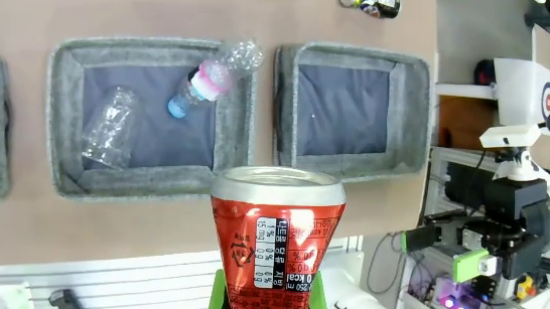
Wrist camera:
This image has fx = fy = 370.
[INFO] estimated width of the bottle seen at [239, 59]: 2 inches.
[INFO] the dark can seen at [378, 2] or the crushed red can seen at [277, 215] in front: The crushed red can.
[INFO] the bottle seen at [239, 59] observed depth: 17 inches.
